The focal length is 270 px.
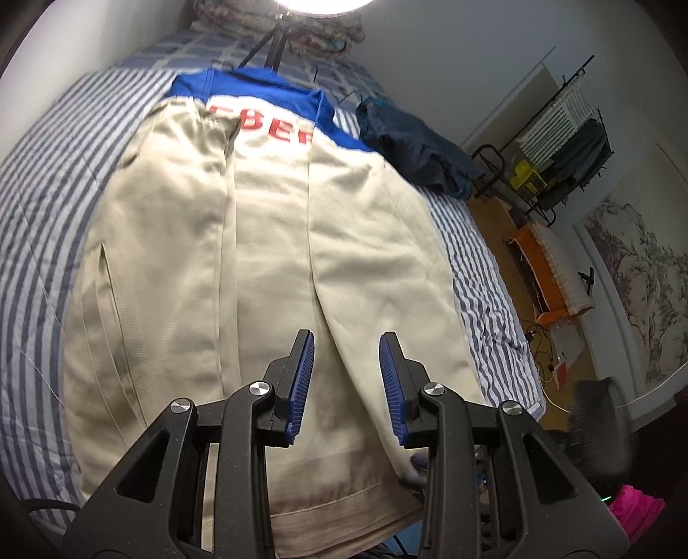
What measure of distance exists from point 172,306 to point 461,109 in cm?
235.1

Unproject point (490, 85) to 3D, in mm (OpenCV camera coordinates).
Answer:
(1200, -1531, 1507)

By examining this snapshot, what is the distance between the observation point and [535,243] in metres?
1.520

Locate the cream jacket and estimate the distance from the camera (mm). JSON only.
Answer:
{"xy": [267, 258], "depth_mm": 248}

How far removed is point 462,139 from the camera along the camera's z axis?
202.1 centimetres

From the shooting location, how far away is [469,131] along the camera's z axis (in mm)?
1943

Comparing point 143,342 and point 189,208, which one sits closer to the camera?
point 143,342

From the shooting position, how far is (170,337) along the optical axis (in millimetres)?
166

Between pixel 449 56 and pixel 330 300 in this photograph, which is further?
pixel 449 56

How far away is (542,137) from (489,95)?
0.565 m

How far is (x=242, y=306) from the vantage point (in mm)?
210

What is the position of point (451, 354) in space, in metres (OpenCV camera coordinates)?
(0.133, 0.099, 0.298)

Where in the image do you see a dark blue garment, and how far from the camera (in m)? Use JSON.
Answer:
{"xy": [413, 151], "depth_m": 0.495}

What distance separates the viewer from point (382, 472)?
0.189 m

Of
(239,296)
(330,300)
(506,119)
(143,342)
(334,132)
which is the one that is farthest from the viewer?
(506,119)

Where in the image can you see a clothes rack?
[563,146]

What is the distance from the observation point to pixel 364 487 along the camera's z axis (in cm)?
17.4

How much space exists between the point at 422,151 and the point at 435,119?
173.9 cm

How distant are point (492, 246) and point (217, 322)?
176.7cm

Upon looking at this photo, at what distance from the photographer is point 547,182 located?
6.573 feet
